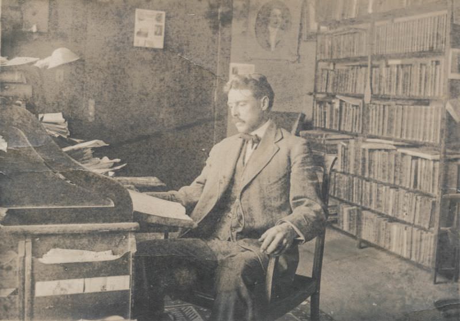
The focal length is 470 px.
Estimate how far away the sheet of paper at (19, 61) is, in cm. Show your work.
Edges: (0, 61), (39, 59)
True span ≈ 13.0 cm
Span in pixels = √((39 − 0)² + (61 − 59)²) = 39 px
Depth = focal length × true span / span in pixels = 470 × 13.0 / 39 = 156.7 cm
